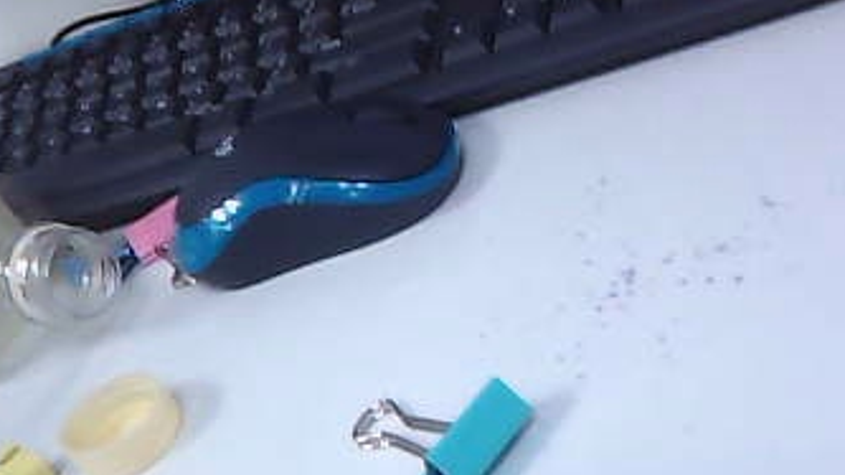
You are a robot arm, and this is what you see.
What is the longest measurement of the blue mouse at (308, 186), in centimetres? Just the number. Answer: 9.2
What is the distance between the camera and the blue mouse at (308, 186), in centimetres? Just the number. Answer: 34.1
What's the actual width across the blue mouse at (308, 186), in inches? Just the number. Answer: 1.8
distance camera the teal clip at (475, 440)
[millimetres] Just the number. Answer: 246
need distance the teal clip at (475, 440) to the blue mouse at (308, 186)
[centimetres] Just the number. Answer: 12.4
